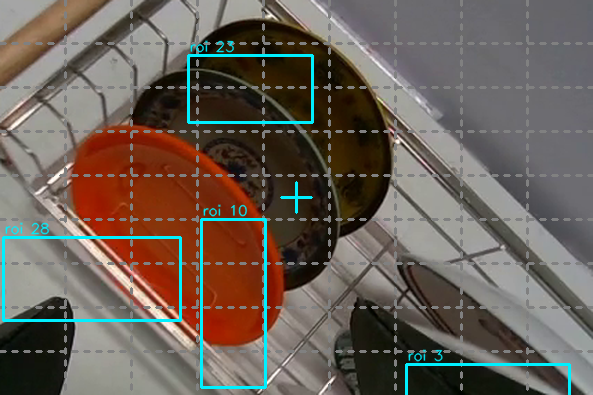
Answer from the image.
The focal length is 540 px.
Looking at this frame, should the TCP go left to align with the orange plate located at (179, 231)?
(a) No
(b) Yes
(b) Yes
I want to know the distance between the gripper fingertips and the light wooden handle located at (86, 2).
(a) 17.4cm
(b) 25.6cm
(a) 17.4cm
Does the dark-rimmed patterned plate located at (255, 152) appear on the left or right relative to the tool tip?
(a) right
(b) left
(a) right
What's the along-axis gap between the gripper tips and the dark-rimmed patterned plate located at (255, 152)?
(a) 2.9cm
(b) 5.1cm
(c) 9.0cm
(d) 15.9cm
(d) 15.9cm
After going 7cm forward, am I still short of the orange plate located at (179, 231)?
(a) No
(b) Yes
(b) Yes
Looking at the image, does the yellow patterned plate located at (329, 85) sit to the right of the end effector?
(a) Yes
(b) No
(a) Yes
